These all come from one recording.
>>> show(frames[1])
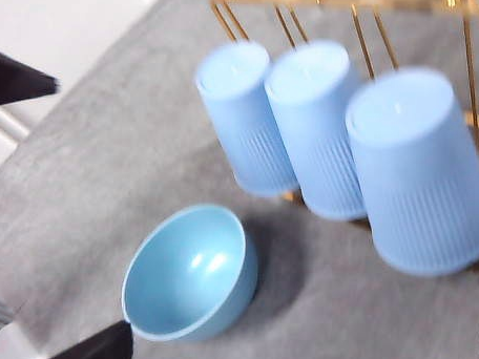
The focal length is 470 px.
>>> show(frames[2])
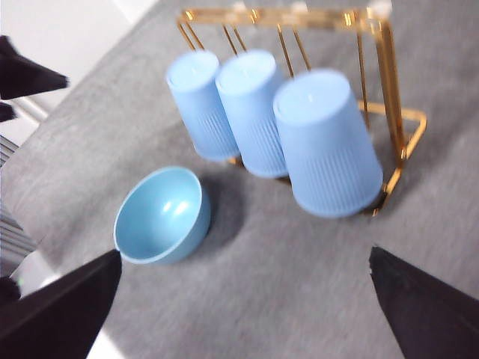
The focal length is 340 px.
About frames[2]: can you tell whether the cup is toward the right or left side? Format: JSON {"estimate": "right"}
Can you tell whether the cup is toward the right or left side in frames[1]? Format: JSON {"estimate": "right"}
